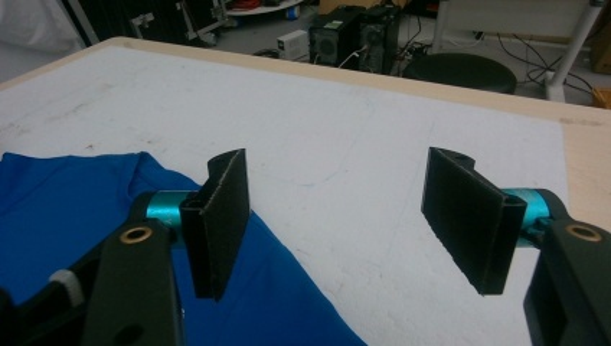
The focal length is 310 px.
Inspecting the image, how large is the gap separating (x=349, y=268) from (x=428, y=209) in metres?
0.14

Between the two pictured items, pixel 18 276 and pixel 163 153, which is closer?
pixel 18 276

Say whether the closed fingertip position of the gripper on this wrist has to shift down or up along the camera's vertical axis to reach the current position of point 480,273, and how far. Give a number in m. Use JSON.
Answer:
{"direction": "down", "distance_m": 0.019}

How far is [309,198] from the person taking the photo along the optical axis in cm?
28.8

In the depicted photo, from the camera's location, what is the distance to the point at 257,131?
372 mm

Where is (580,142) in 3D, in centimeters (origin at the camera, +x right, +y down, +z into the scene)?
(28.7, -3.2, 32.5)

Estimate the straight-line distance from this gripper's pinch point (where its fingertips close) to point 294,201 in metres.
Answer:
0.18

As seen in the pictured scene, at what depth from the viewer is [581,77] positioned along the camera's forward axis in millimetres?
1616

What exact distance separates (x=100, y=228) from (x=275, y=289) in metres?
0.18

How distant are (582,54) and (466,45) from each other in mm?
611

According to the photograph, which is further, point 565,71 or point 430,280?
point 565,71

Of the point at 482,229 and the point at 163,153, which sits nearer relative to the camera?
the point at 482,229

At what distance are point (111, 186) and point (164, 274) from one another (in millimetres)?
314

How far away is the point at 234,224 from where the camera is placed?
0.09 meters

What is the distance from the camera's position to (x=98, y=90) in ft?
1.63

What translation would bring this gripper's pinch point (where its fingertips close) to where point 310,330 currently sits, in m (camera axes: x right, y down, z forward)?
(-0.005, 0.095, 0.088)

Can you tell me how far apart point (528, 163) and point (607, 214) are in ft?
0.23

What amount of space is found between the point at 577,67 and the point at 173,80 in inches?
83.26

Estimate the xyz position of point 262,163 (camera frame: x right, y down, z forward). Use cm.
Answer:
(-4.4, -0.9, 33.0)

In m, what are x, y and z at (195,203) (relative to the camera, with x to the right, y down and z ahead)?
(-0.026, 0.007, 0.074)

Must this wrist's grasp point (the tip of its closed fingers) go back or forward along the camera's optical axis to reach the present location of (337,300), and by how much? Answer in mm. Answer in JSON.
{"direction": "forward", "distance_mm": 104}

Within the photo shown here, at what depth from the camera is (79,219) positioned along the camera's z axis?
0.29 m

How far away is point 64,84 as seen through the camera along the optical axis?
52.9 cm

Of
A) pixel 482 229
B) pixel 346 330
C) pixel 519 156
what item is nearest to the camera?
pixel 482 229

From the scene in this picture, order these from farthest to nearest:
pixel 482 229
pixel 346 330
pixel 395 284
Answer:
pixel 395 284, pixel 346 330, pixel 482 229

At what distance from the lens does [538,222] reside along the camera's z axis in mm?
75

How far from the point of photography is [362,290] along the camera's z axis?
221mm
